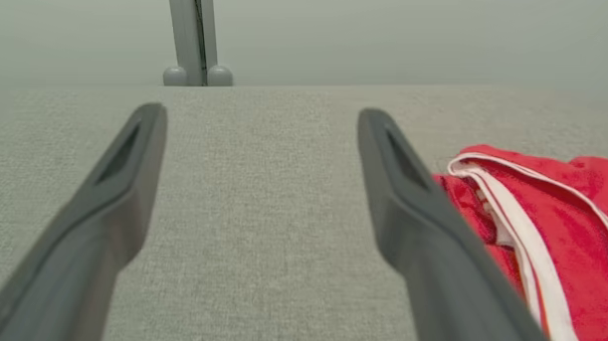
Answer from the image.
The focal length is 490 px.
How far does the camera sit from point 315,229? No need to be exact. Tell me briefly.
30 centimetres.
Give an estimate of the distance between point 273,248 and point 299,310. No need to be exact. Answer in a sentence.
It's about 4 centimetres.
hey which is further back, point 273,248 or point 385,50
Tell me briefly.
Point 385,50, I'd say.
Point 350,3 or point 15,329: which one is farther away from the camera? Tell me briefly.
Probably point 350,3.
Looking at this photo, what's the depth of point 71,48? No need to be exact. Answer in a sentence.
That's 71 centimetres.
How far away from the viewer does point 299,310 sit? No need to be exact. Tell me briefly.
26 centimetres or so.
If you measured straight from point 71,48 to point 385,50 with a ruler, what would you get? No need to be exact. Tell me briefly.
Around 48 centimetres, point to point.
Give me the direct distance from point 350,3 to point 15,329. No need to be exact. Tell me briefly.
Looks like 67 centimetres.
